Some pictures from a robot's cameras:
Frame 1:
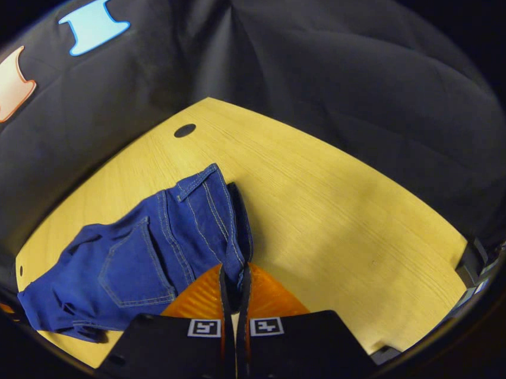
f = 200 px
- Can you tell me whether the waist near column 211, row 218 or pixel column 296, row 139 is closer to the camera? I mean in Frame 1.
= waist near column 211, row 218
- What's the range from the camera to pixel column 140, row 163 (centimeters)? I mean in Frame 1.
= 35.1
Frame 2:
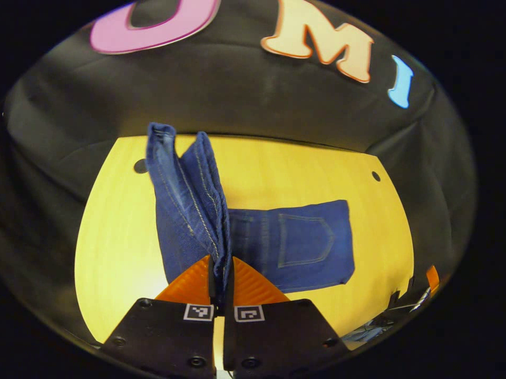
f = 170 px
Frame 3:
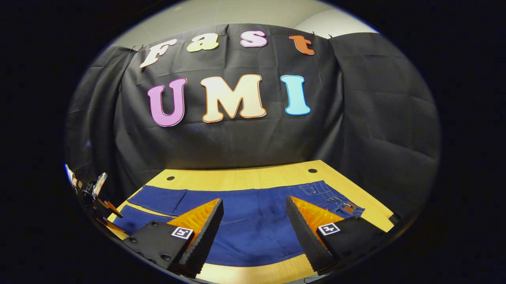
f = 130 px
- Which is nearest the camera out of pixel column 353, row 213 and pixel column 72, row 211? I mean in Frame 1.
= pixel column 353, row 213
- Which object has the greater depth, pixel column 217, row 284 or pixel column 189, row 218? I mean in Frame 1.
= pixel column 189, row 218
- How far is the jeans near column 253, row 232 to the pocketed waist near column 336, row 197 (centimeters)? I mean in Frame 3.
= 32.6
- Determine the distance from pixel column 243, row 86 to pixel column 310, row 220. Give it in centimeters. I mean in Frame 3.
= 77.9
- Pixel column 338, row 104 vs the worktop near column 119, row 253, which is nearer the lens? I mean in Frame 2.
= worktop near column 119, row 253
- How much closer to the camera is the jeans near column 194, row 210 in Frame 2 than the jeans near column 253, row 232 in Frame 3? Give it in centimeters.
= 13.5
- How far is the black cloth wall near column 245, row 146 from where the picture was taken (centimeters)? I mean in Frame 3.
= 78.4
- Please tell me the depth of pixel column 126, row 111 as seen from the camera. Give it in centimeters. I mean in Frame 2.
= 27.7
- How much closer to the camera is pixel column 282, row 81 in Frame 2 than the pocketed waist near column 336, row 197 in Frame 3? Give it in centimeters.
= 7.2
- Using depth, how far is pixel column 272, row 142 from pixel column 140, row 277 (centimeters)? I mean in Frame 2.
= 51.4
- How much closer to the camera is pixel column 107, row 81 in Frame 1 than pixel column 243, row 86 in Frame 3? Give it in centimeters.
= 39.6
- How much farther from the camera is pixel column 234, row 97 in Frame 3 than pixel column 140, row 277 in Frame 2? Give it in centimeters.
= 46.4
